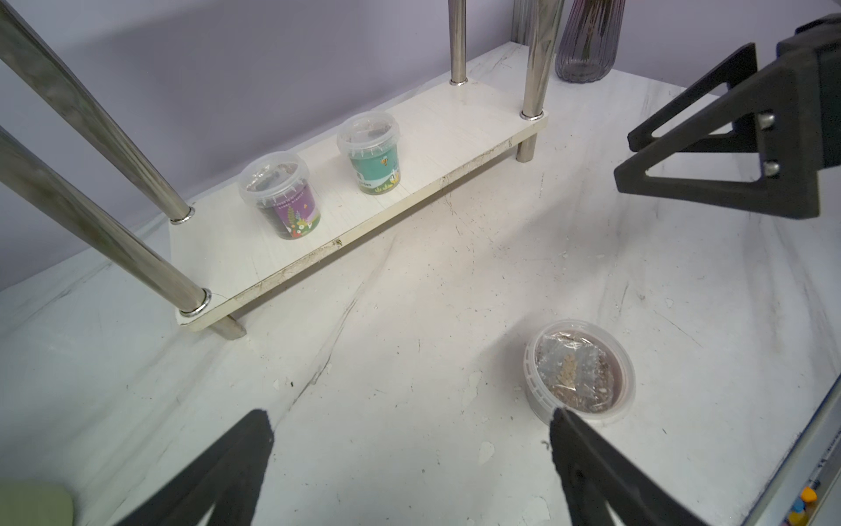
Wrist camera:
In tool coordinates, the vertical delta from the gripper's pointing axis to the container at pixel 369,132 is 5.7 centimeters up.
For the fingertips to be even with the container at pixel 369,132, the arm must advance 28.7 centimeters.
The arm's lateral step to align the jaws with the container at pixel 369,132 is 4.8 centimeters to the left.
